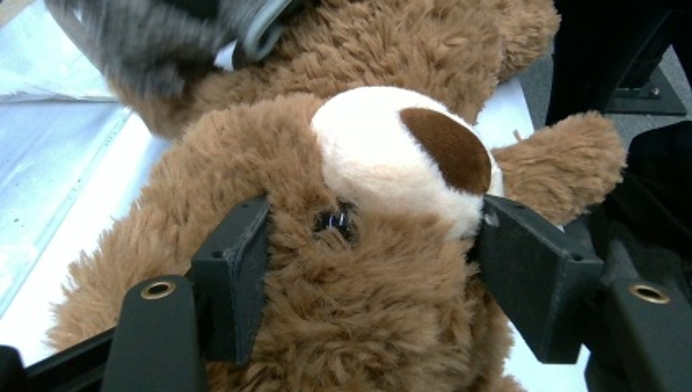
distant one of the surface at 275,351, the surface at 459,25 ... surface at 459,25
the surface at 425,347 → the surface at 459,25 length (meters) ... 0.141
est. distance the surface at 346,178 to the surface at 216,275 (meters) ... 0.042
the surface at 57,221 depth from viewpoint (meters) ... 0.219
